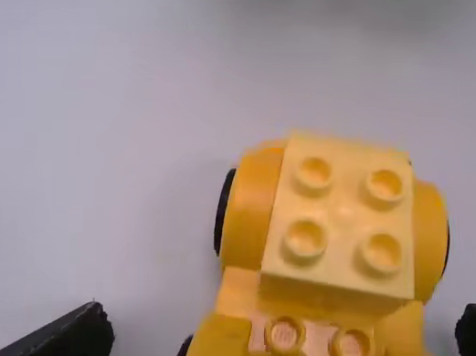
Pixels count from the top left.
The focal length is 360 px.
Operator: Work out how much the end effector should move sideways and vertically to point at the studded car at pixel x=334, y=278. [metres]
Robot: right: 0.010 m; up: 0.030 m
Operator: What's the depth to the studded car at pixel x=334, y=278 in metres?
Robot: 0.065 m
